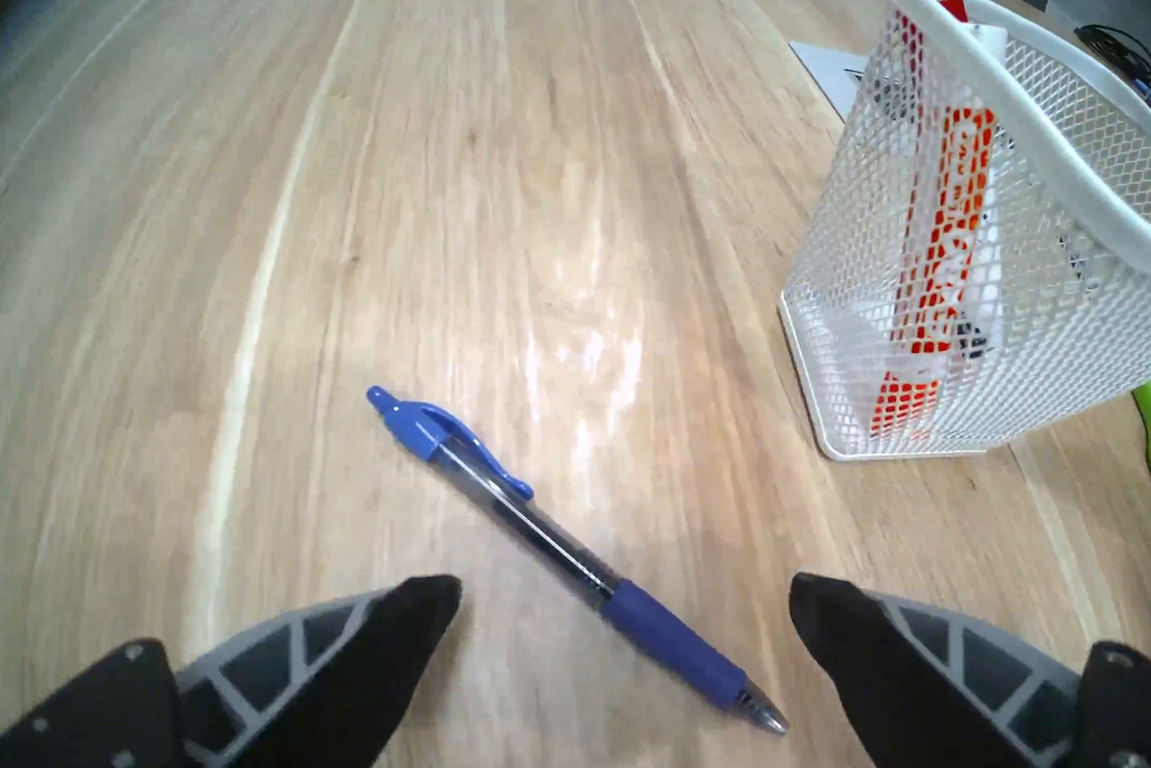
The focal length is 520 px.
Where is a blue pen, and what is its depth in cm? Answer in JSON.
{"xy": [417, 425], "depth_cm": 13.7}
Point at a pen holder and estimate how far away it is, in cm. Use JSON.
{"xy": [1015, 252], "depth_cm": 8.8}
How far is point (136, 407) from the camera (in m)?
0.133
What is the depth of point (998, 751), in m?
0.056
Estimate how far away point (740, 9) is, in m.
0.320
